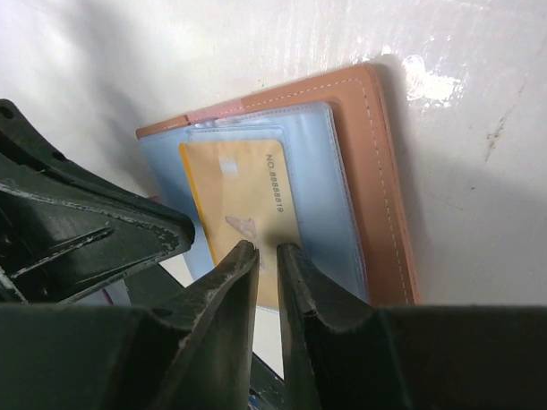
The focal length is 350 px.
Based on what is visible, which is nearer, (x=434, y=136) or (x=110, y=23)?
(x=434, y=136)

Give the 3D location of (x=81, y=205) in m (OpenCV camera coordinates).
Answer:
(-0.085, 0.000, 0.155)

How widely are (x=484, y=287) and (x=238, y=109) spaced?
102 mm

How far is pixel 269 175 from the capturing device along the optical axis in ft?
0.447

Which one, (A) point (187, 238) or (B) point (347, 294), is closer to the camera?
(B) point (347, 294)

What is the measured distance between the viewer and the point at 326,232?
129 mm

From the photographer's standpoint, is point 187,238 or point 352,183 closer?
point 352,183

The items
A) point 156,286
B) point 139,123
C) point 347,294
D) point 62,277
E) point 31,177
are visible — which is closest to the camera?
point 347,294

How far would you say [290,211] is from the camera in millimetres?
138

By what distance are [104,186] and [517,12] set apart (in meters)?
0.165

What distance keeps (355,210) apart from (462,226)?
0.106 ft

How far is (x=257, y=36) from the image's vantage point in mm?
118

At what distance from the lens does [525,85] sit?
0.075m

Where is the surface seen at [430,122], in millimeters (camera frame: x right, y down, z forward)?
(41, -22, 91)

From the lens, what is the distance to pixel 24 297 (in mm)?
160

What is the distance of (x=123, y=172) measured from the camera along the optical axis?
24.7 cm

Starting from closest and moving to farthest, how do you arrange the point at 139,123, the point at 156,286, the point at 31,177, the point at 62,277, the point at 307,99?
the point at 307,99 < the point at 31,177 < the point at 62,277 < the point at 139,123 < the point at 156,286

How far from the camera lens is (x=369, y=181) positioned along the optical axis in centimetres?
10.8

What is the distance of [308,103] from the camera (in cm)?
11.3

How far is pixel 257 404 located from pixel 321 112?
24.2cm

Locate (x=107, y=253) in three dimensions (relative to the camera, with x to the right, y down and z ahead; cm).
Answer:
(-7.9, 2.3, 16.8)

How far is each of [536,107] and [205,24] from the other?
111 millimetres

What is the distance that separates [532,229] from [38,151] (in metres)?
0.198
